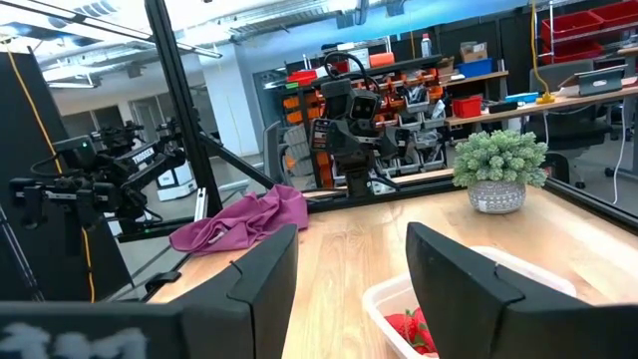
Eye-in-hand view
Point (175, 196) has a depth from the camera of 494.2 cm.
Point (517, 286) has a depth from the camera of 6.2 cm.
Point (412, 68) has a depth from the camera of 217.0 cm.
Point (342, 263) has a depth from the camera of 51.6 cm.
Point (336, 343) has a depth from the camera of 35.2 cm.
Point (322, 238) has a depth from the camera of 62.4 cm.
